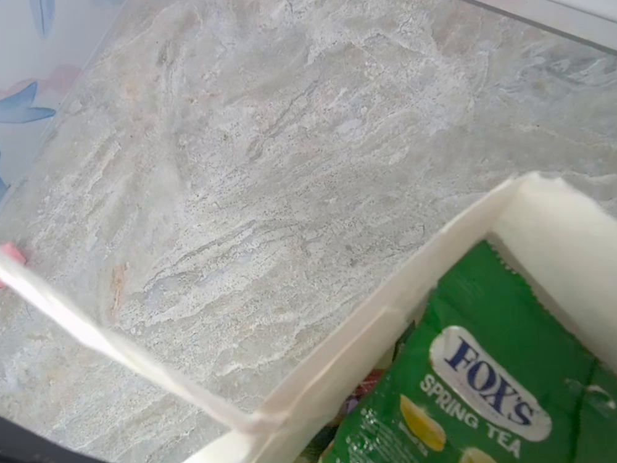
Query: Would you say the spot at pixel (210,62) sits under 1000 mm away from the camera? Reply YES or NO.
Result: YES.
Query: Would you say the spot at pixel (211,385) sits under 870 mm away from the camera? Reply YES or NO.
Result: YES.
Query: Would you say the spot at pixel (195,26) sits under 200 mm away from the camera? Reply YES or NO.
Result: NO.
